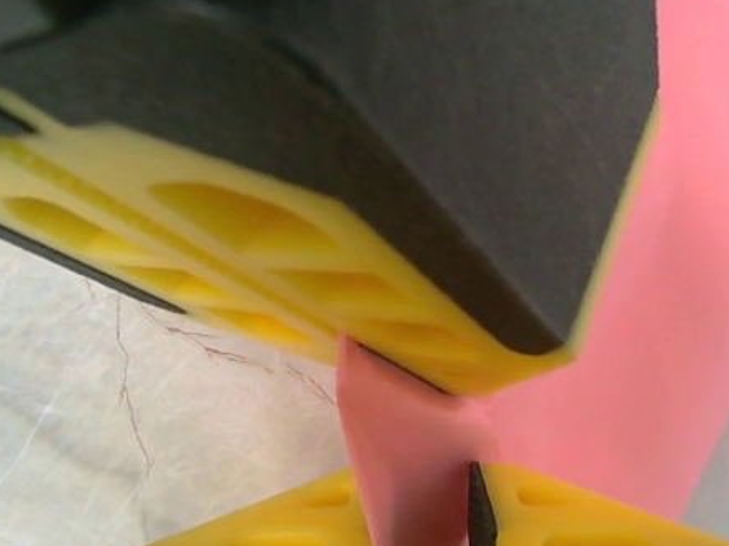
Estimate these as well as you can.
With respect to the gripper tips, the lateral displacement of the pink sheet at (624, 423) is 4.0 centimetres to the right.
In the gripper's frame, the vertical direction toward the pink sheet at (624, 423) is down.
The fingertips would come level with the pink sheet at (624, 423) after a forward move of 4.0 centimetres.
